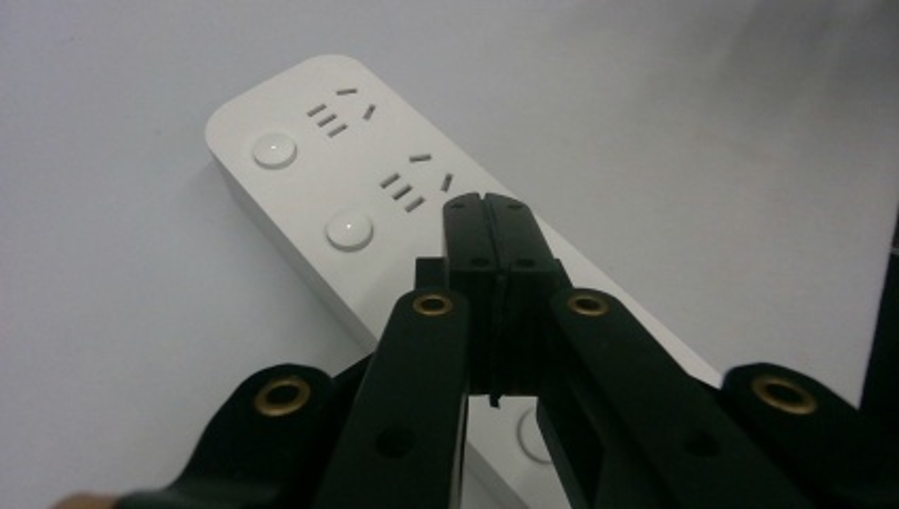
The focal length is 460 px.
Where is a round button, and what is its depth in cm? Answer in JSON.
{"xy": [276, 147], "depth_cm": 16.3}
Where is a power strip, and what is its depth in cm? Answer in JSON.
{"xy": [344, 172], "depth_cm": 16.2}
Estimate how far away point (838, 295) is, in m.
0.19
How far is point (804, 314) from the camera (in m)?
0.18
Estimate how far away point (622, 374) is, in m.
0.05
